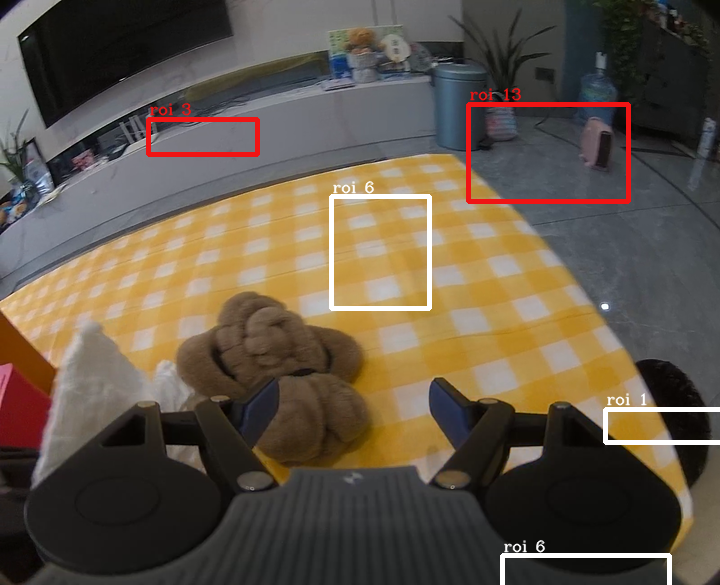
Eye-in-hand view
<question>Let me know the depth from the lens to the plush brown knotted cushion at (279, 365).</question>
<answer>19.7 cm</answer>
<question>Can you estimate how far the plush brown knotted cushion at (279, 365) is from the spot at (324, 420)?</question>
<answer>4.3 cm</answer>
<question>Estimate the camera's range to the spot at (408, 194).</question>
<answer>38.5 cm</answer>
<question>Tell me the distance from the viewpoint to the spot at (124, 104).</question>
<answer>119.5 cm</answer>
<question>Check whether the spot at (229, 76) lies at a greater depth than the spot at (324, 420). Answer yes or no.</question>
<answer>Yes</answer>
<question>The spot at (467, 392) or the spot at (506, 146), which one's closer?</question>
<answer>The spot at (467, 392)</answer>
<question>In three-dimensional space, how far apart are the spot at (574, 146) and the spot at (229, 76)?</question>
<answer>178.9 cm</answer>
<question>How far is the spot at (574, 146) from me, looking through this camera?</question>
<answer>135.3 cm</answer>
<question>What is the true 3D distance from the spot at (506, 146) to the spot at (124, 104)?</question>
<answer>192.7 cm</answer>
